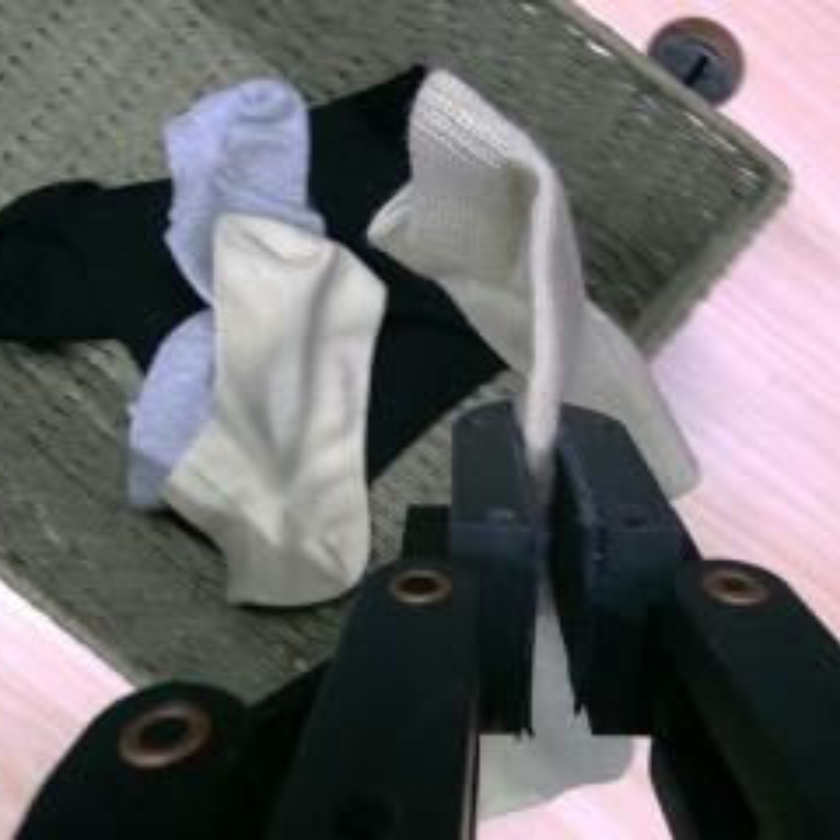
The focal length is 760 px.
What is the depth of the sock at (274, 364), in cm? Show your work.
True span ≈ 16.4 cm
Edge pixels: (261, 603), (282, 222)
Span in pixels = sqrt((282 - 261)^2 + (603 - 222)^2) = 382 px
Depth = focal length * true span / span in pixels = 760 * 16.4 / 382 = 32.6 cm
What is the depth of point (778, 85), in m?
0.37
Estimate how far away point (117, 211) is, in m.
0.34
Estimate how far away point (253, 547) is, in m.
0.33
